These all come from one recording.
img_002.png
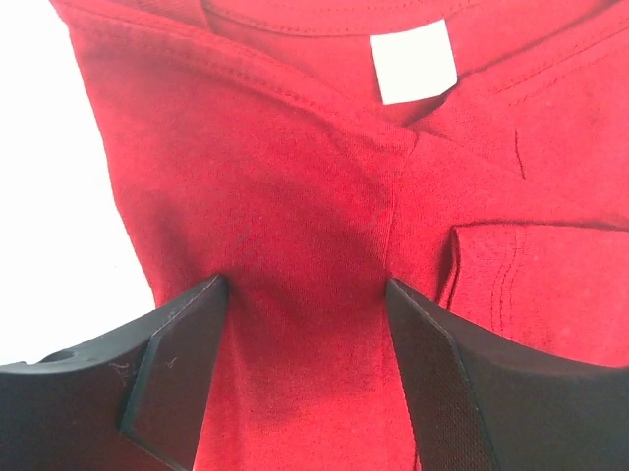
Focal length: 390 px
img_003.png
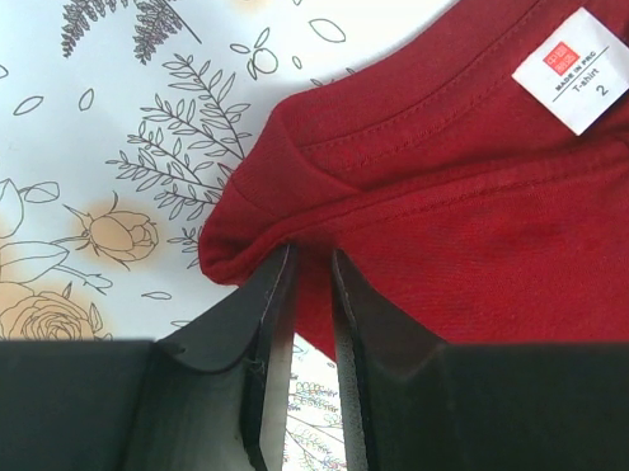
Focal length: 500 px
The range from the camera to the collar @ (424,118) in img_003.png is 14 cm.
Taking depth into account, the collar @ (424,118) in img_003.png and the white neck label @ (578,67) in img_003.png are 4 cm apart.
